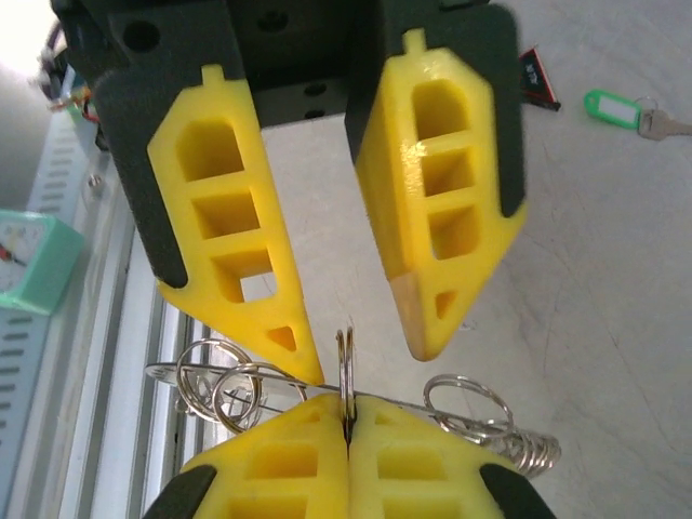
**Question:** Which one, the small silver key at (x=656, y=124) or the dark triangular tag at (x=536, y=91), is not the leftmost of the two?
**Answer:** the small silver key

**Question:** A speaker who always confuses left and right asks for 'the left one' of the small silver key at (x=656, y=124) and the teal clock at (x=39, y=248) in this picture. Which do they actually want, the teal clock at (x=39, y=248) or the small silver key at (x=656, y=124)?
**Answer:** the small silver key

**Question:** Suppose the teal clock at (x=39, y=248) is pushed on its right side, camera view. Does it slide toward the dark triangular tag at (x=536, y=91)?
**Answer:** no

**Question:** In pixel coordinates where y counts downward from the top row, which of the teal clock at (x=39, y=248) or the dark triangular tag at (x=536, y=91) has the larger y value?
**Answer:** the teal clock

